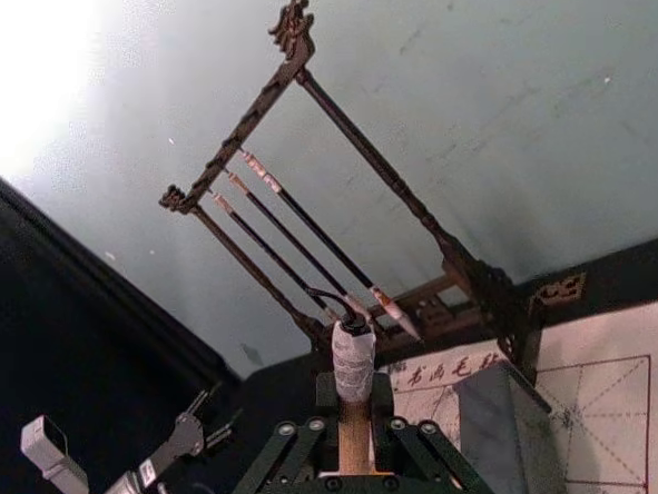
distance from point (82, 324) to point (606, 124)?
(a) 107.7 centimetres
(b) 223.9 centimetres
a

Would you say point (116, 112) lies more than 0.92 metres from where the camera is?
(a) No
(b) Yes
a

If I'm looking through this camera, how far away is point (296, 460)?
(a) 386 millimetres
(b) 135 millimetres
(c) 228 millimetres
b

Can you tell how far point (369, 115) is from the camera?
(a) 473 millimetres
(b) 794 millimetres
a

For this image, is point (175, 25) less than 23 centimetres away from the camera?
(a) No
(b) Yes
a

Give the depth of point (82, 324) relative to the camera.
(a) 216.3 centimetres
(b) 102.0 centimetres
b

